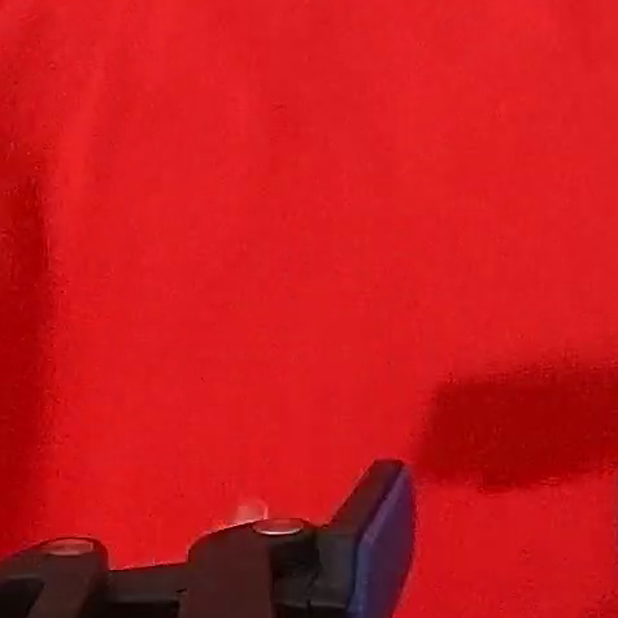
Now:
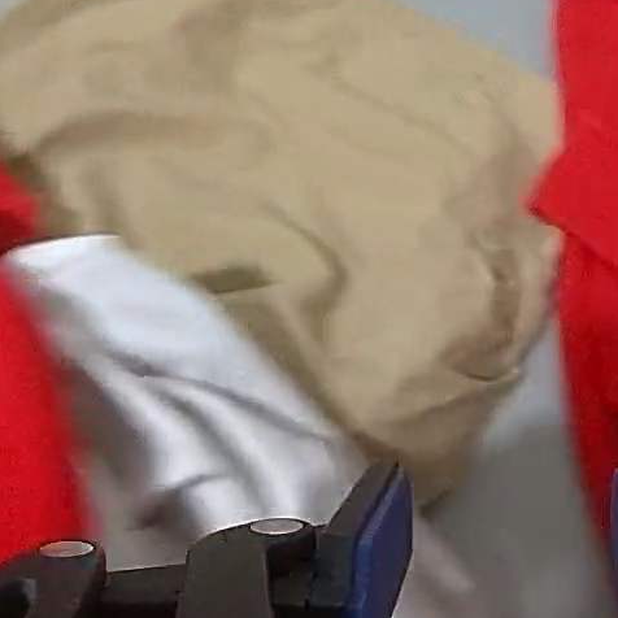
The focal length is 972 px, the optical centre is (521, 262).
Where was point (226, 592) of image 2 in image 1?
on the gripper
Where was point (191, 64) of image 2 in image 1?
out of view
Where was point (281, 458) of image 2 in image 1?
out of view
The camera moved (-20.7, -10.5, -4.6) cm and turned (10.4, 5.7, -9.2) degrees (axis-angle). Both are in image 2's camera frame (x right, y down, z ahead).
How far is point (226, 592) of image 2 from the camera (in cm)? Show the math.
In image 1: it moves with the camera, so can't triangulate
Depth by eye ≈ 8.7 cm
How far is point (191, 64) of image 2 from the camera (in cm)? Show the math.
In image 1: out of view, so can't triangulate
Depth by eye ≈ 32.1 cm
